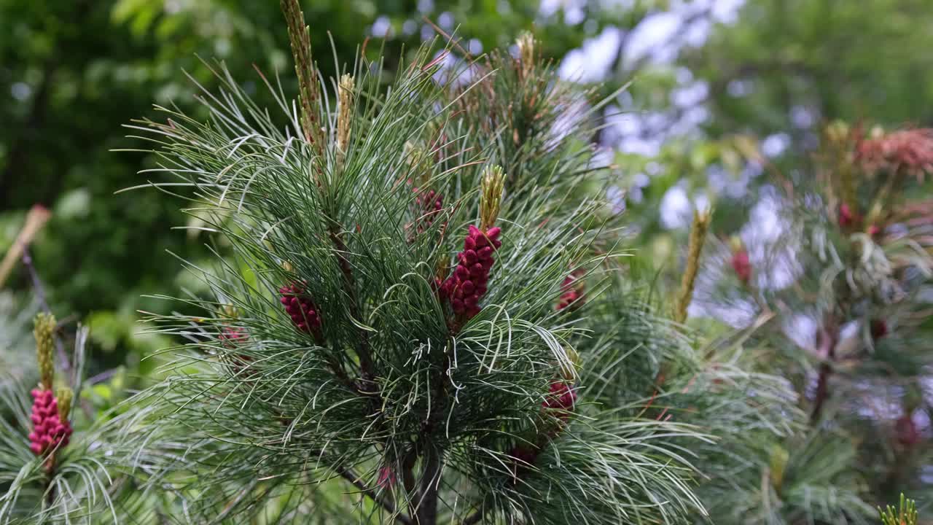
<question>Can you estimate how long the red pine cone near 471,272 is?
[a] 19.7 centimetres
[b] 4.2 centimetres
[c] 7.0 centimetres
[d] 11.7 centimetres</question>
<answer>b</answer>
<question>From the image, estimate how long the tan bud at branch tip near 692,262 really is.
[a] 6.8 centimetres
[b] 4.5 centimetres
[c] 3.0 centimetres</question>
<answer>a</answer>
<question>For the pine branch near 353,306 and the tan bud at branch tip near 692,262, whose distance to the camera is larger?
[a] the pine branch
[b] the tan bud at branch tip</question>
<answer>b</answer>
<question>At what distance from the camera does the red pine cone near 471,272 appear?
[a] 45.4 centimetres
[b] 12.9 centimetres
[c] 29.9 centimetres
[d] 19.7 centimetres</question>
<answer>a</answer>
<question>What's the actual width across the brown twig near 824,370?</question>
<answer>1.0 centimetres.</answer>
